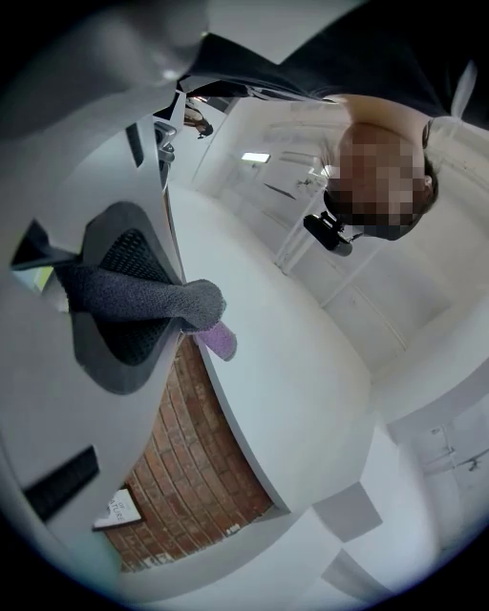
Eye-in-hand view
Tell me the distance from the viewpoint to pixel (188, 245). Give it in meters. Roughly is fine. 1.2 m, roughly.
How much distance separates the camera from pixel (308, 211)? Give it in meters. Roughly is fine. 1.7 m from the camera.
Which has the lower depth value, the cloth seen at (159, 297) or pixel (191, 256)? The cloth seen at (159, 297) is nearer.
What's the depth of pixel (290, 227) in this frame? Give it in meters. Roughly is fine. Close to 2.2 m.
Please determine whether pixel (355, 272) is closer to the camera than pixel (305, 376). no
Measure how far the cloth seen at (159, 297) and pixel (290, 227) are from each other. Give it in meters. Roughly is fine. They're about 2.6 m apart.
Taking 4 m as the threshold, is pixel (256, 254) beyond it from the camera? no
